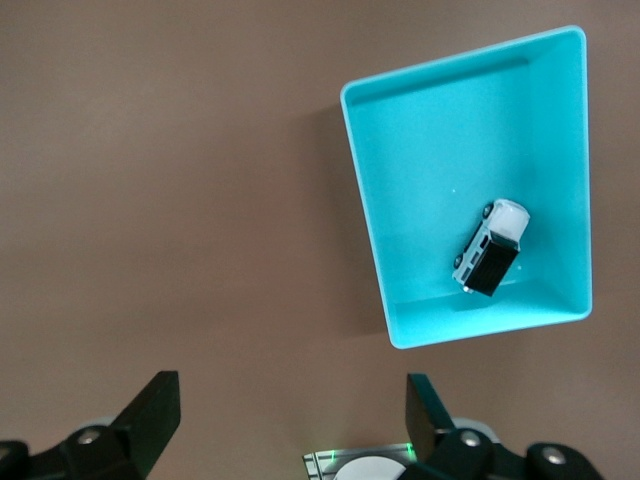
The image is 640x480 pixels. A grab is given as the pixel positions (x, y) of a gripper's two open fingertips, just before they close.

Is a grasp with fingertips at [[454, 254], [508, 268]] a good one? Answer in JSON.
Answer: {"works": true}

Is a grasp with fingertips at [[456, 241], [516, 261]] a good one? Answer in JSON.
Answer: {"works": true}

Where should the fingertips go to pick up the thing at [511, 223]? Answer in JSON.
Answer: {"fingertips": [[458, 250], [522, 245]]}

